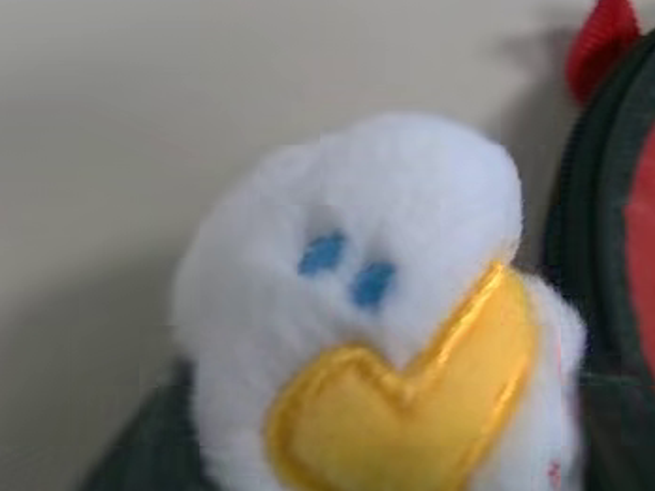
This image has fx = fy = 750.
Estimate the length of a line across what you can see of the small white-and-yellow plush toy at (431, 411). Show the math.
True size ≈ 3.9 cm
Edge pixels: (192, 406), (572, 414)
Size in pixels = sqrt((572 - 192)^2 + (414 - 406)^2) = 380 px
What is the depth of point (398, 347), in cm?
7.0
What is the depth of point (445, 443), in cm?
6.9
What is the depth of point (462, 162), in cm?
7.8
